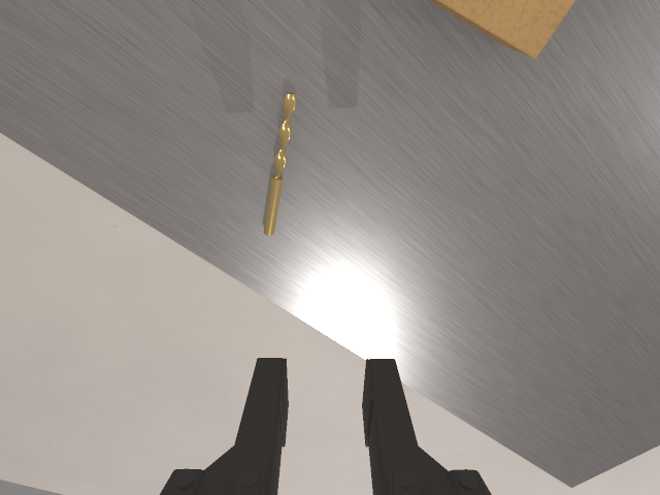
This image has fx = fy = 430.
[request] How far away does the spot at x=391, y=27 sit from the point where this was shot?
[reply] ~6.0 inches.
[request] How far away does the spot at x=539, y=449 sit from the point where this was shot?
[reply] ~12.0 inches.
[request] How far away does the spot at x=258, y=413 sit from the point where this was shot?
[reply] ~4.8 inches.
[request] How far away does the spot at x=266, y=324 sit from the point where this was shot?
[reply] ~9.0 inches.
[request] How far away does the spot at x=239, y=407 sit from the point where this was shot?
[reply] ~10.4 inches.
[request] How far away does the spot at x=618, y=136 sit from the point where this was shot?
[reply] ~7.1 inches.
